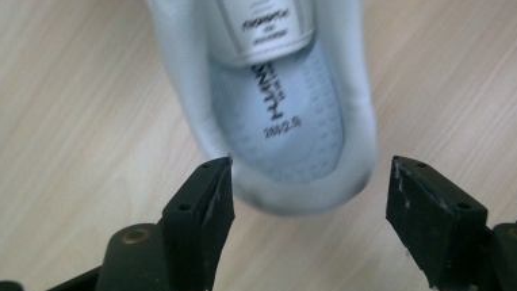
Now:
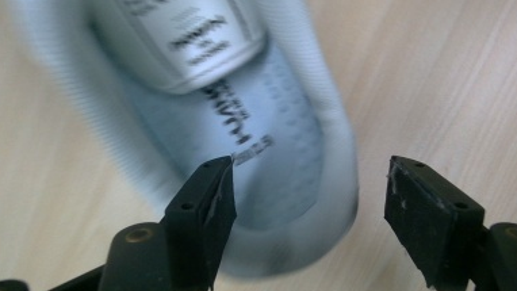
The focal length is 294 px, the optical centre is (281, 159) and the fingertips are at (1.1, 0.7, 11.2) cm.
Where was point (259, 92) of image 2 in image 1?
[298, 80]
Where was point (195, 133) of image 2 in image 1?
[238, 102]
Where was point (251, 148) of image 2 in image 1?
[281, 124]
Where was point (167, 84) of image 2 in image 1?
[228, 56]
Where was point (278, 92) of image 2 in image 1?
[312, 83]
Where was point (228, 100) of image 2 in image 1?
[271, 81]
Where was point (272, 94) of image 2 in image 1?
[308, 83]
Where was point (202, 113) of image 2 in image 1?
[247, 87]
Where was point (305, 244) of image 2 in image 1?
[312, 211]
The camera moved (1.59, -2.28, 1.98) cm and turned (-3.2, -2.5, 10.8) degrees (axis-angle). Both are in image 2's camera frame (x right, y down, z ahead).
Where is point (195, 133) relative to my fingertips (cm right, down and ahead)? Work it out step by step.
Same point in image 1: (238, 102)
Lens distortion: small
Corrected for the turn = (238, 102) rotated by (3.2, 2.5, -10.8) degrees = (239, 93)
Parallax in x = 239 - 195 = 44 px
Pixels from centre = 239 - 281 = -42 px
Depth = (focal length * move right - pixels from centre * move ahead) / parallax = (294 * 1.59 - (-42) * 1.98) / 44 = (467.46 - (-83.16)) / 44 = 550.62 / 44 = 12.5 cm
Right of the camera = (x - centre x) * depth / focal length = (195 - 281) * 12.5 / 294 = -3.7 cm
Down from the camera = (y - centre y) * depth / focal length = (133 - 159) * 12.5 / 294 = -1.1 cm
Offset = (right, down, depth) - fingertips = (-3.7, -1.1, 12.5) - (1.1, 0.7, 11.2) = (-4.8, -1.8, 1.3) cm
Would the fingertips close on that exact spot? no
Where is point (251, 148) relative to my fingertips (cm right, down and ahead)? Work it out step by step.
Same point in image 1: (281, 124)
Lens distortion: small
Corrected for the turn = (281, 124) rotated by (3.2, 2.5, -10.8) degrees = (286, 107)
Parallax in y = 107 - 148 = -41 px
Pixels from centre = 107 - 159 = -52 px
Depth = (focal length * move down - pixels from centre * move ahead) / parallax = (294 * (-2.28) - (-52) * 1.98) / (-41) = (-670.32 - (-102.96)) / (-41) = -567.36 / (-41) = 13.8 cm
Right of the camera = (x - centre x) * depth / focal length = (251 - 281) * 13.8 / 294 = -1.4 cm
Down from the camera = (y - centre y) * depth / focal length = (148 - 159) * 13.8 / 294 = -0.5 cm
Offset = (right, down, depth) - fingertips = (-1.4, -0.5, 13.8) - (1.1, 0.7, 11.2) = (-2.5, -1.2, 2.6) cm
Would the fingertips close on that exact spot? no
